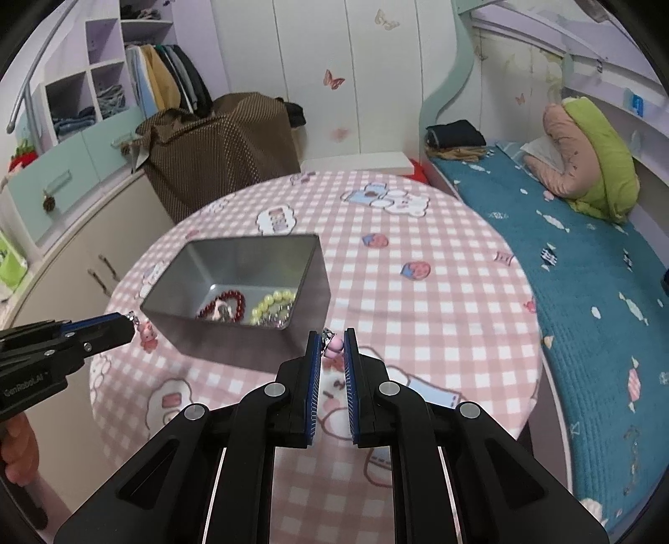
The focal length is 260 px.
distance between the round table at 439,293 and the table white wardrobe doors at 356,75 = 150 cm
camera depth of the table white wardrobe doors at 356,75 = 116 cm
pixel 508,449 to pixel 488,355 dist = 16 cm
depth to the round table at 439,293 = 23 cm
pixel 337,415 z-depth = 17 cm
